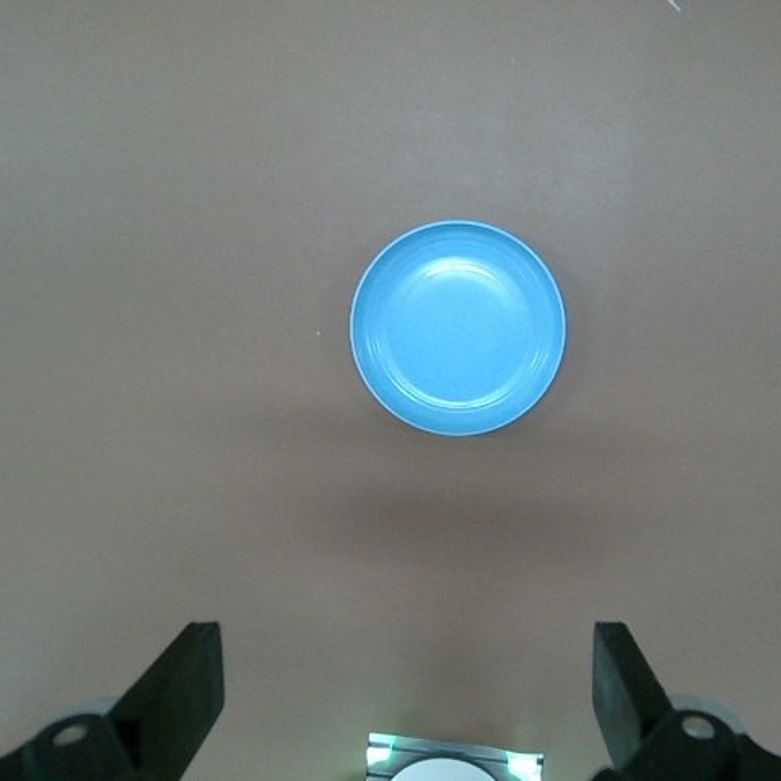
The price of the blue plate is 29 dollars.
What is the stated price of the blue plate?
The stated price of the blue plate is 29 dollars.
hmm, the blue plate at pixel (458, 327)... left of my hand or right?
Should be right.
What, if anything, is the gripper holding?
The gripper is not holding anything.
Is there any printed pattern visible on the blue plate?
No, the blue plate is plain and has no printed pattern.
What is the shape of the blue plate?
Round, like a circle
